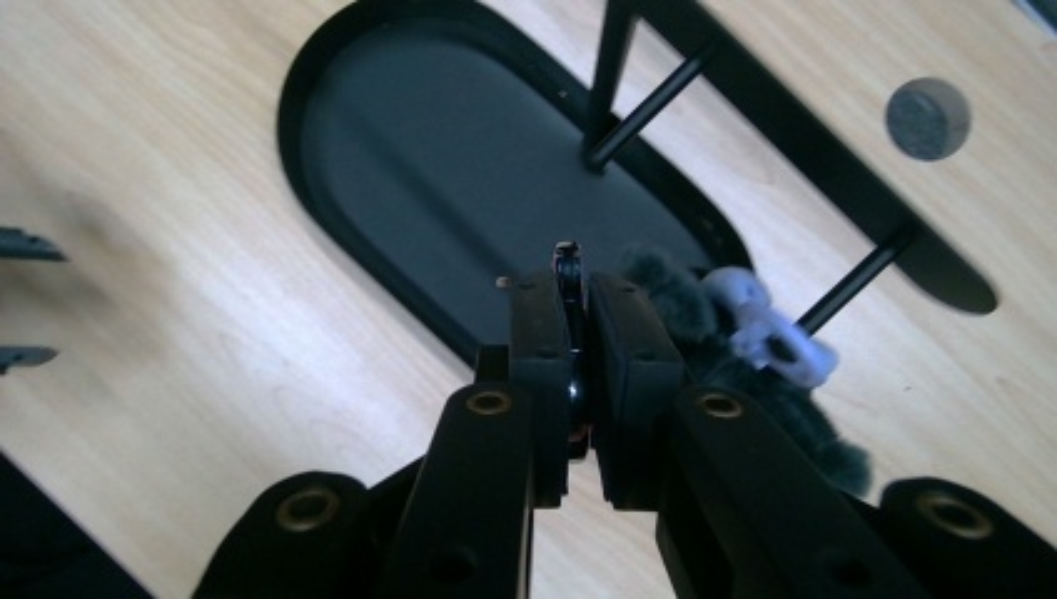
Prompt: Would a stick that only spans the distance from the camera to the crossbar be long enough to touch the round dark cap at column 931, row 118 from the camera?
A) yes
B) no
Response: B

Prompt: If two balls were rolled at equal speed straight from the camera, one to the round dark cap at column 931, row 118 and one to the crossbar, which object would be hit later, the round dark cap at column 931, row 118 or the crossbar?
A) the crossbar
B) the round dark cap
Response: B

